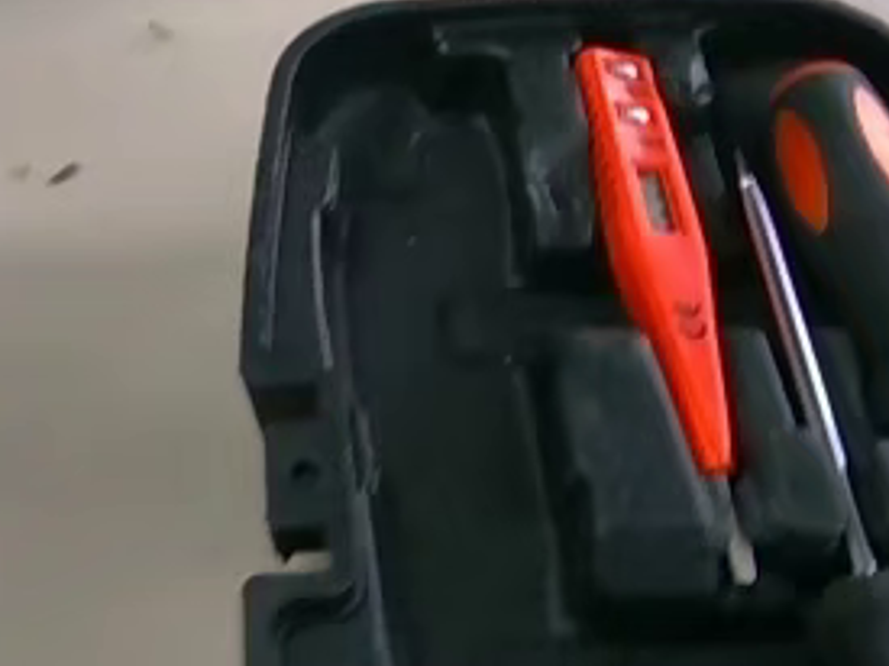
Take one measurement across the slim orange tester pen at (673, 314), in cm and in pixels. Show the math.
Real size ≈ 1.5 cm
Edge pixels: (638, 323), (716, 304)
Size in the image = √((716 - 638)² + (323 - 304)²) = 80 px
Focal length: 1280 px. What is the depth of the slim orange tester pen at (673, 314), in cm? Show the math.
Depth = focal length × real size / size in the image = 1280 × 1.5 / 80 = 24.0 cm
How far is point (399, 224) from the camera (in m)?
0.257
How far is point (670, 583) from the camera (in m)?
0.196
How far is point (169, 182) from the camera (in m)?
0.276
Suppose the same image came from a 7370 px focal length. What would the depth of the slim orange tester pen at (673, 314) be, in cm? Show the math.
Depth = focal length × real size / size in the image = 7370 × 1.5 / 80 = 138.2 cm
